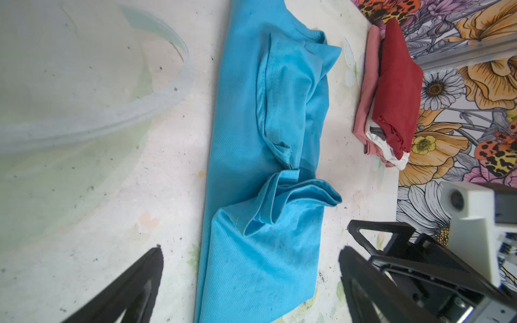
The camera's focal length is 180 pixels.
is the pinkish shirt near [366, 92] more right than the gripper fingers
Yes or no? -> Yes
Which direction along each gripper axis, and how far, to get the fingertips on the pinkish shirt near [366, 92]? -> 24.0 centimetres right / 3.0 centimetres up / 32.2 centimetres forward
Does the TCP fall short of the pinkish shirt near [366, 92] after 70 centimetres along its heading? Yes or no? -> No
